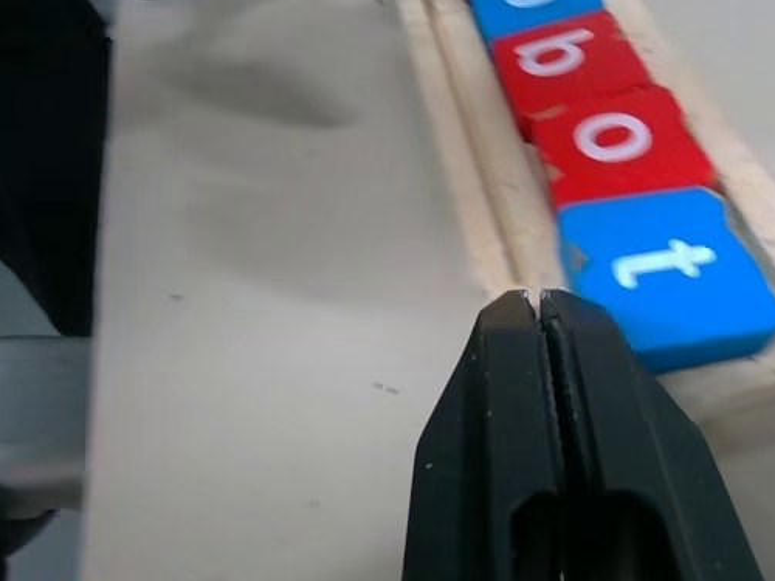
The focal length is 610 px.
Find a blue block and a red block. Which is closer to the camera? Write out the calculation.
Blue block: at (659, 259), depth ≈ 10.4 cm
Red block: at (572, 61), depth ≈ 14.1 cm
Compare the depths: 10.4 < 14.1
Closer to the camera: blue block
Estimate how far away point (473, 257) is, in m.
0.123
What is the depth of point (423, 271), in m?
0.124
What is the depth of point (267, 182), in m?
0.150
